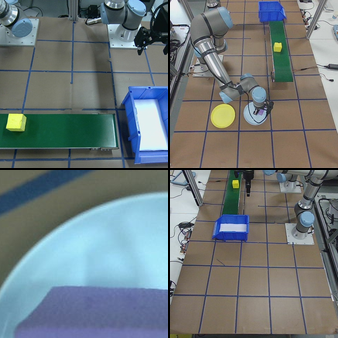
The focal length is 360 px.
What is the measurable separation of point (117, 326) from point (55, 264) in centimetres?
8.3

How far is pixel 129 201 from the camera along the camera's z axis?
6.88 inches

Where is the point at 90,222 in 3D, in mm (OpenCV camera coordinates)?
(3, -16, 181)

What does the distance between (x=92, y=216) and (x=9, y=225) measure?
4.5cm

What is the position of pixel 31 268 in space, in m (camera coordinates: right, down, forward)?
(-0.027, 0.007, 0.187)

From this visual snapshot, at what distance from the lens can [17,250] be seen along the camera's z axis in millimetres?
191

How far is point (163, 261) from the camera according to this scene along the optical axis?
0.19 metres

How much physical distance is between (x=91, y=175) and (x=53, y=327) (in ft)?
0.32

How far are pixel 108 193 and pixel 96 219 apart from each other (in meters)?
0.02

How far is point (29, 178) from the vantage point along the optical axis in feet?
0.61

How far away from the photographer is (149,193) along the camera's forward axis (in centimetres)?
18.4

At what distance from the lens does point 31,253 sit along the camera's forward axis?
0.18 meters

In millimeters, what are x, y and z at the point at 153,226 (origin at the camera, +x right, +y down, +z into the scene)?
(35, -14, 180)

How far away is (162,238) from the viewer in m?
0.18

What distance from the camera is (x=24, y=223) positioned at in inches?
7.44

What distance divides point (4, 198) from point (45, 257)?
38 mm

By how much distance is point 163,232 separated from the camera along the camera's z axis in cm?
18.3
